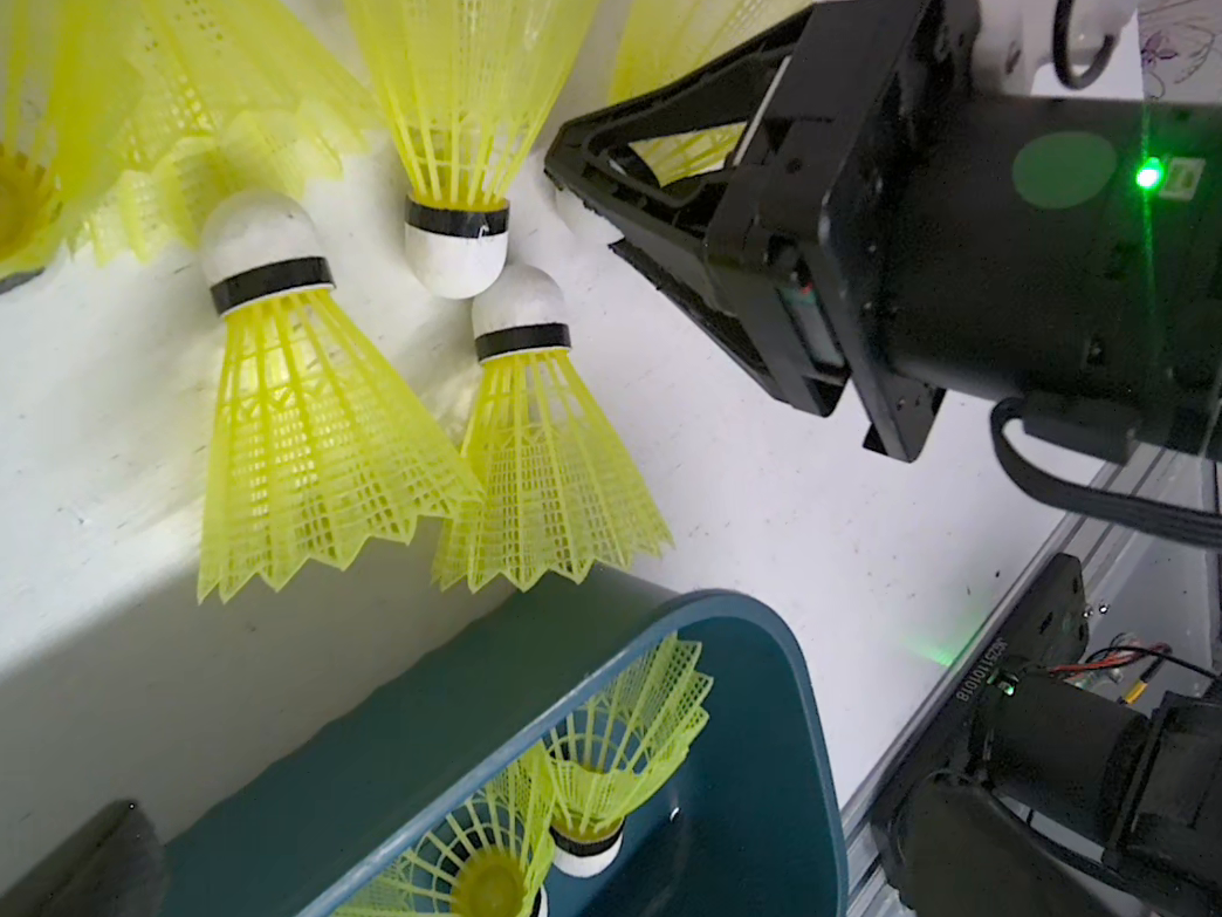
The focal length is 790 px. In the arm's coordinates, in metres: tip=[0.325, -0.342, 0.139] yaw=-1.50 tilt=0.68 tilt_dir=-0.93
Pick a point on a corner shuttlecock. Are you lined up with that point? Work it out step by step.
Corner shuttlecock: at (563, 511)
Spot straight below the gripper: (267, 548)
Offset right in the picture ≈ 0.059 m
Offset up in the picture ≈ 0.010 m
Picture right, in the arm's axes = (cos(yaw), sin(yaw)) = (cos(-1.50), sin(-1.50)) = (0.071, -0.997)
Picture up, in the arm's axes = (-sin(yaw), cos(yaw)) = (0.997, 0.071)
Move = offset right × picture right + offset up × picture up = 0.059 × (0.071, -0.997) + 0.010 × (0.997, 0.071) = (0.014, -0.058) m
Target = tip + move = (0.325, -0.342) + (0.014, -0.058) = (0.339, -0.400) m
Distance to move = √(0.014² + (-0.058)²) = 0.060 m
Lined up (within 0.02 m)? 0.060 ≥ 0.02, so no
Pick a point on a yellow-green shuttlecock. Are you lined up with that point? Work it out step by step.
Yellow-green shuttlecock: at (454, 907)
Spot straight below the gripper: (267, 548)
Offset right in the picture ≈ 0.038 m
Offset up in the picture ≈ -0.094 m
Picture right, in the arm's axes = (cos(yaw), sin(yaw)) = (cos(-1.50), sin(-1.50)) = (0.071, -0.997)
Picture up, in the arm's axes = (-sin(yaw), cos(yaw)) = (0.997, 0.071)
Move = offset right × picture right + offset up × picture up = 0.038 × (0.071, -0.997) + (-0.094) × (0.997, 0.071) = (-0.091, -0.045) m
Target = tip + move = (0.325, -0.342) + (-0.091, -0.045) = (0.234, -0.387) m
Distance to move = √((-0.091)² + (-0.045)²) = 0.102 m
Lined up (within 0.02 m)? 0.102 ≥ 0.02, so no
